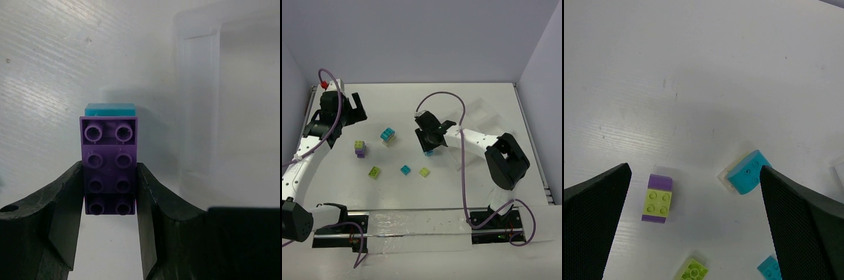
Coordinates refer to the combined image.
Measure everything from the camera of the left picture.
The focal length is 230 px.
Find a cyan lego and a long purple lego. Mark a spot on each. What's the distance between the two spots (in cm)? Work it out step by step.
Cyan lego: at (109, 109), depth ≈ 13.6 cm
Long purple lego: at (108, 157), depth ≈ 13.5 cm
Gap across the image ≈ 2.9 cm
Depth gap = 13.6 - 13.5 = 0.1 cm
Straight-line distance = √(gap across the image² + depth gap²) = √(2.9² + 0.1²) = 2.9 cm
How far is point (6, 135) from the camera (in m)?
0.19
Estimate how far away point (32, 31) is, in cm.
16.2
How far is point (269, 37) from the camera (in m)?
0.16
